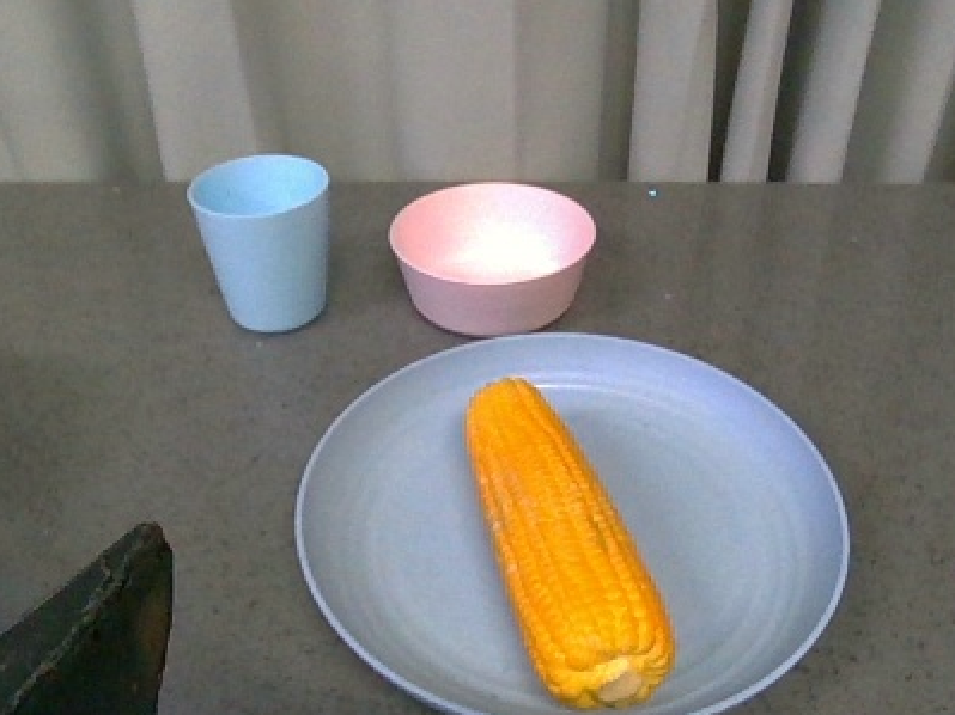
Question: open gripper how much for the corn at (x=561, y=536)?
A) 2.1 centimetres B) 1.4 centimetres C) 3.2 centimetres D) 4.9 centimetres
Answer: D

